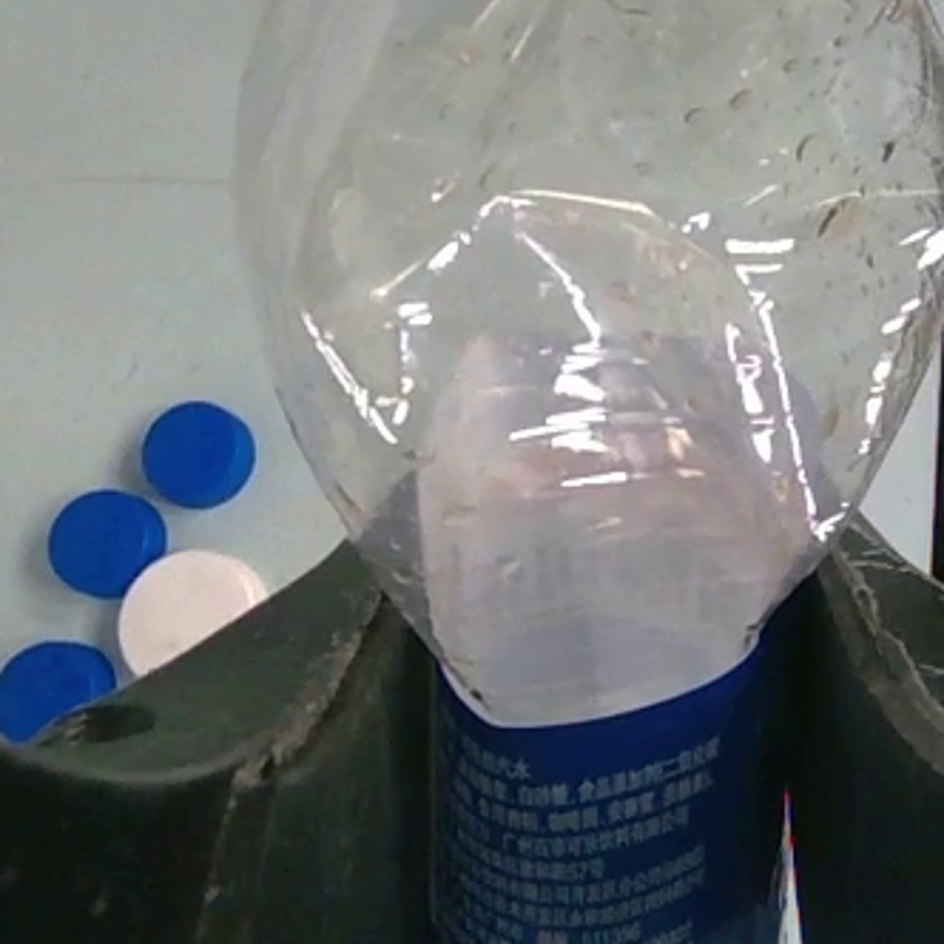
> How wide does the hand have to open to take the blue cap at (197,447)?
Approximately 3.2 centimetres
> Tell me the distance from the viewpoint to the white cap at (197,590).
Approximately 33.8 centimetres
> What is the depth value of the blue cap at (197,447)?
Approximately 35.4 centimetres
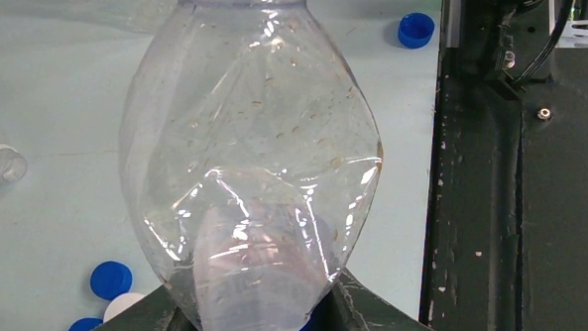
> How wide does the hand have to open to take the round blue plastic cap at (416,24)?
Approximately 3.0 centimetres
> Tell me the distance from the viewpoint to the round blue plastic cap at (416,24).
Approximately 37.9 centimetres
